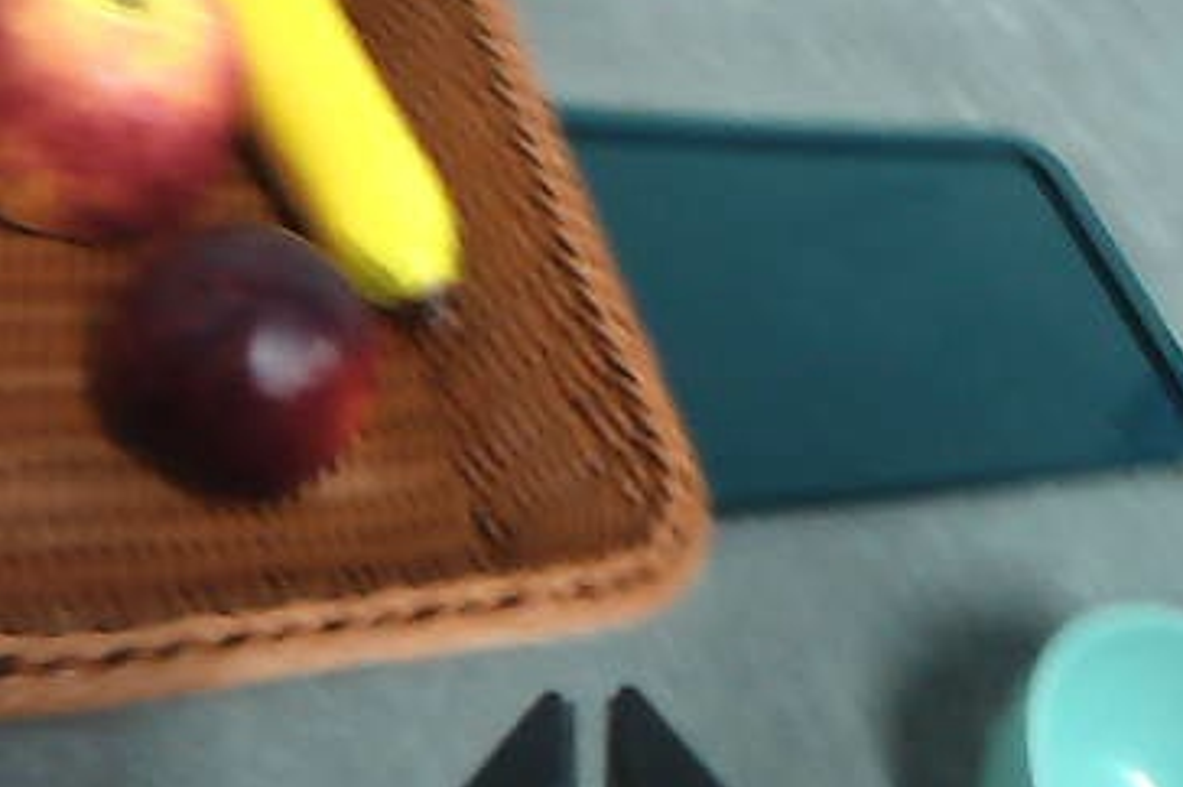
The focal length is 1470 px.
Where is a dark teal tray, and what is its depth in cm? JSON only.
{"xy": [879, 310], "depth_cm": 52.0}
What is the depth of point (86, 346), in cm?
37.6
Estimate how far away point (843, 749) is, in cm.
40.9
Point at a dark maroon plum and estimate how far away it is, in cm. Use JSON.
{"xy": [238, 362], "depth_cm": 32.4}
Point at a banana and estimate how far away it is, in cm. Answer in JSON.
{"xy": [271, 1], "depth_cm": 40.4}
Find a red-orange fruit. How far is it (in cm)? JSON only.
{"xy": [89, 86], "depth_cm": 34.4}
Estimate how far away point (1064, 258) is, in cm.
58.5
